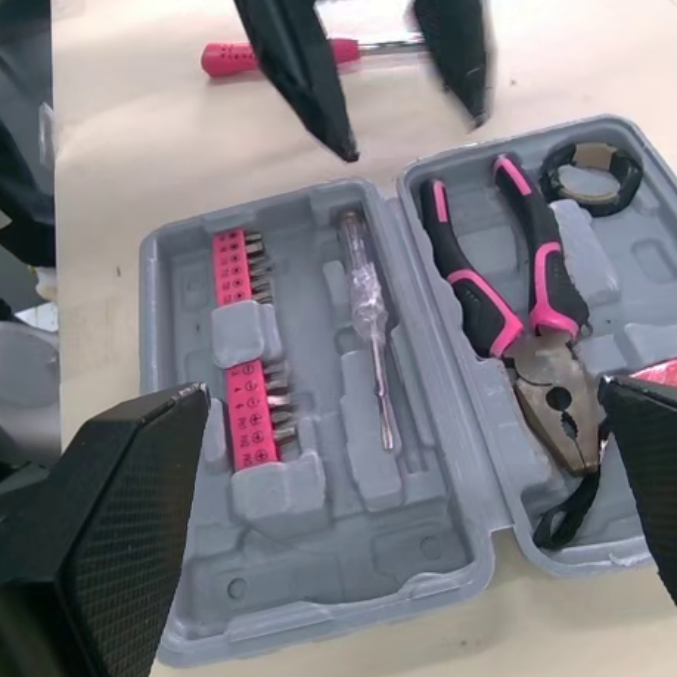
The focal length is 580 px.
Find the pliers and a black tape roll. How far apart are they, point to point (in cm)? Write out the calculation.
Pliers: pixel (555, 387), depth ≈ 22.1 cm
Black tape roll: pixel (590, 155), depth ≈ 28.3 cm
Difference in the image plane ≈ 11.5 cm
Depth difference = 28.3 - 22.1 = 6.2 cm
Distance = sqrt(difference in the image plane^2 + depth difference^2) = sqrt(11.5^2 + 6.2^2) = 13.1 cm
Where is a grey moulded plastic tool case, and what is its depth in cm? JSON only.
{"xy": [344, 537], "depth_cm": 20.8}
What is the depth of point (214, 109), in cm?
36.9
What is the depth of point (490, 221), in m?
0.273
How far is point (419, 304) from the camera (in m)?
0.245
